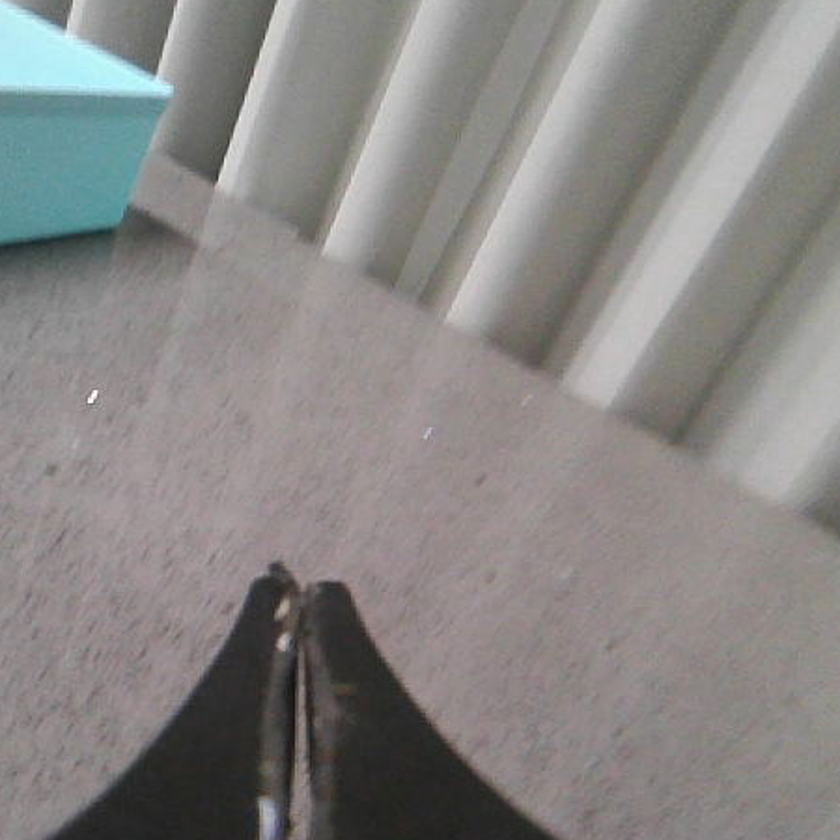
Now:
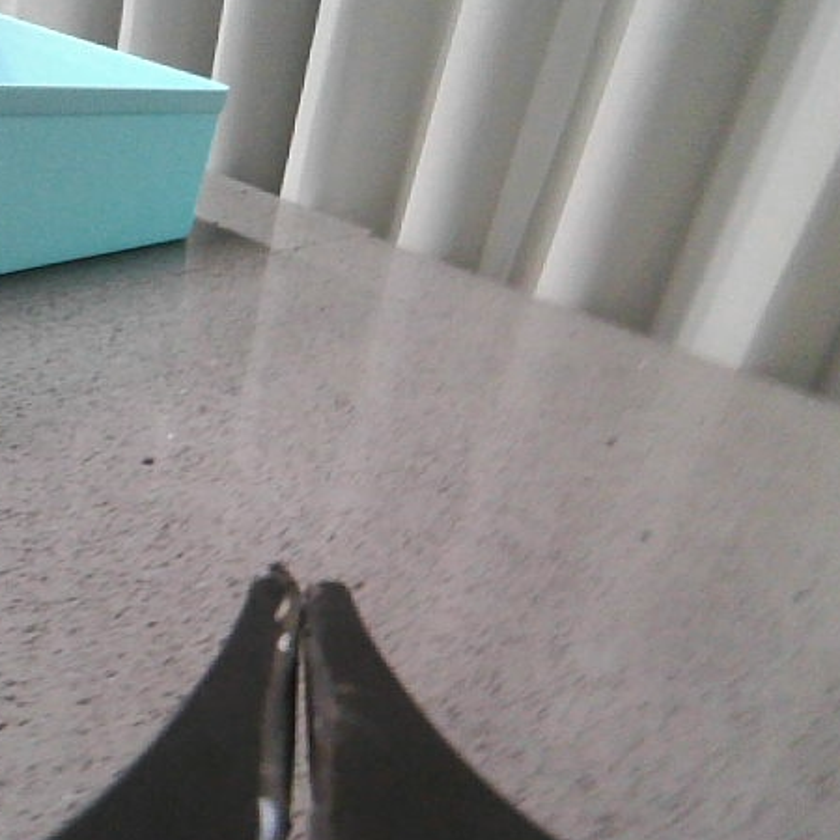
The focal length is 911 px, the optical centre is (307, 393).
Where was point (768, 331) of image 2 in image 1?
[642, 381]
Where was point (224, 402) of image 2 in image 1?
[131, 412]
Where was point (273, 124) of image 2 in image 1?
[217, 114]
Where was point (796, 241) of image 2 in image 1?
[676, 305]
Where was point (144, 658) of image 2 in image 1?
[24, 666]
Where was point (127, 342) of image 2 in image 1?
[46, 340]
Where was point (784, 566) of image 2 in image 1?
[606, 613]
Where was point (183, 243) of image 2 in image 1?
[113, 233]
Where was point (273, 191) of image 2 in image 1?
[210, 178]
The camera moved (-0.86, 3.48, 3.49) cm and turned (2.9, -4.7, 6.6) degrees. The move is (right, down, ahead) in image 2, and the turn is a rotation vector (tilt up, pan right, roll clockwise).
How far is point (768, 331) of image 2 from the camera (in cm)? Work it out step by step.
Match in image 1: (642, 381)
Lens distortion: small
Corrected for the turn = (642, 381) rotated by (-2.9, 4.7, -6.6) degrees = (728, 383)
Parallax in y = 383 - 331 = 52 px
Pixels from centre = 383 - 393 = -10 px
Depth = (focal length * move down - pixels from centre * move ahead) / parallax = (911 * 3.48 - (-10) * 3.49) / 52 = (3170.28 - (-34.9)) / 52 = 3205.18 / 52 = 61.6 cm
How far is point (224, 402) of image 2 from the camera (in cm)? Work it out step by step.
Match in image 1: (131, 412)
Lens distortion: small
Corrected for the turn = (131, 412) rotated by (-2.9, 4.7, -6.6) degrees = (213, 473)
Parallax in y = 473 - 402 = 71 px
Pixels from centre = 473 - 393 = 80 px
Depth = (focal length * move down - pixels from centre * move ahead) / parallax = (911 * 3.48 - 80 * 3.49) / 71 = (3170.28 - 279.2) / 71 = 2891.08 / 71 = 40.7 cm
